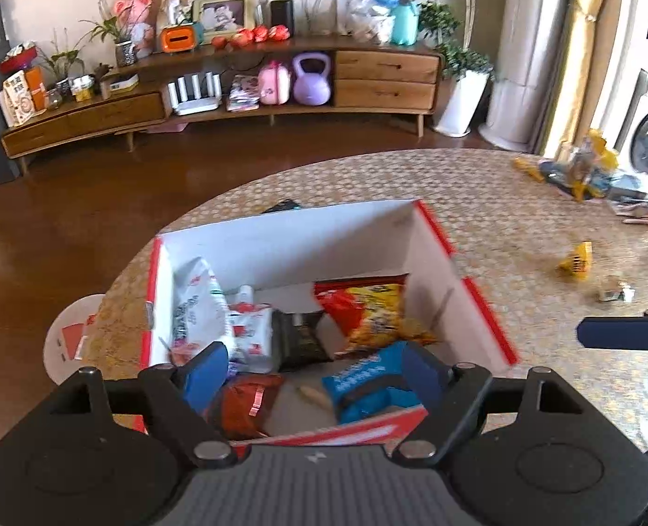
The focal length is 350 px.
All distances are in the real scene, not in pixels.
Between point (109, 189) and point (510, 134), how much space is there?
210.0 cm

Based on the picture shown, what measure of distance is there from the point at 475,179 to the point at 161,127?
173.7 cm

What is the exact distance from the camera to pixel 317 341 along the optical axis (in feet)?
1.112

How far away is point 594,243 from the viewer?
0.489 metres

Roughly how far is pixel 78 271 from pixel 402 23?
1773mm

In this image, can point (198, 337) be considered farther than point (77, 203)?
No

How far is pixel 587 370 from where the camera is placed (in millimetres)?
327

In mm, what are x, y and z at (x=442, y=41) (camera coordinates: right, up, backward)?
(611, 1129, -1456)

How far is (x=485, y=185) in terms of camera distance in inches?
22.94

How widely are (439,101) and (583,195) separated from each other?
50.53 inches

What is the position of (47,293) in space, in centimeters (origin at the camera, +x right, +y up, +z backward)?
(-103.8, -11.4, -101.4)

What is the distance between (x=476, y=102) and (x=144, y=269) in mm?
1817

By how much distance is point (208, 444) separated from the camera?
0.058m

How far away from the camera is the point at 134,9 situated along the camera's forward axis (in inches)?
48.51

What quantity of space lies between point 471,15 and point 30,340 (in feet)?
7.851

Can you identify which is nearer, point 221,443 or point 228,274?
point 221,443

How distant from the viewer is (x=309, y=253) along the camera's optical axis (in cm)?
38.5

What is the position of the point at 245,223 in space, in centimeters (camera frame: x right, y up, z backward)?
(-7.7, 3.9, -34.0)

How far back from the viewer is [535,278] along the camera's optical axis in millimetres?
431

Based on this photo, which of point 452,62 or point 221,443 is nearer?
point 221,443

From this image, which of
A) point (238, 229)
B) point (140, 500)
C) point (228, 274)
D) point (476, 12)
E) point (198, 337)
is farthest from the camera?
point (476, 12)

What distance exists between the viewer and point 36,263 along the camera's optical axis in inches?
43.71

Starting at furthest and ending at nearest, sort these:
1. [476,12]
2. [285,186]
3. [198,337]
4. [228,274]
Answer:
[476,12]
[285,186]
[228,274]
[198,337]
